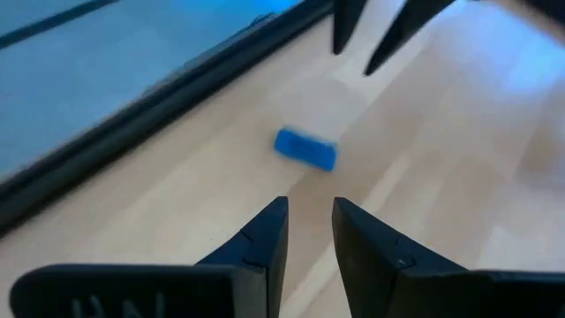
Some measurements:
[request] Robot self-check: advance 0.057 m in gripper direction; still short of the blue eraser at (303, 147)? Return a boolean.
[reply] True
